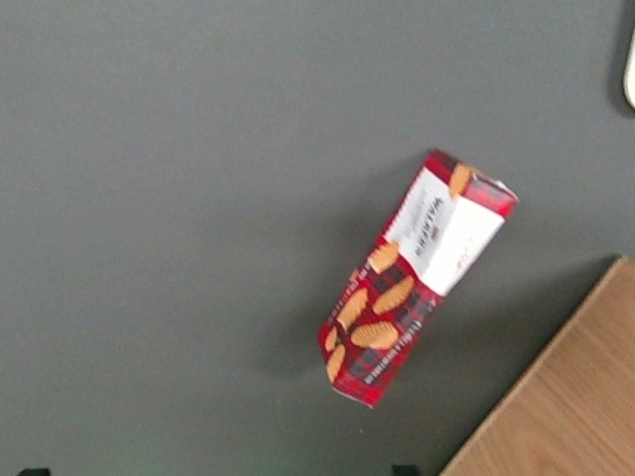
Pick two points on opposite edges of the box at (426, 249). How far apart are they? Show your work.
Real span ≈ 21.4 cm
Edges: (337, 390), (477, 171)
Apparent span = √((477 − 337)² + (390 − 171)²) = 260 px
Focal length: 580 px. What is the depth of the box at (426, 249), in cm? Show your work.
Depth = focal length × real span / apparent span = 580 × 21.4 / 260 = 47.7 cm
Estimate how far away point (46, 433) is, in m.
0.62
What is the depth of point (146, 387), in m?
0.60
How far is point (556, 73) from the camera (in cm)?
48.7
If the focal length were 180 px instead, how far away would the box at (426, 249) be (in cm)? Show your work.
Depth = focal length × real span / apparent span = 180 × 21.4 / 260 = 14.8 cm
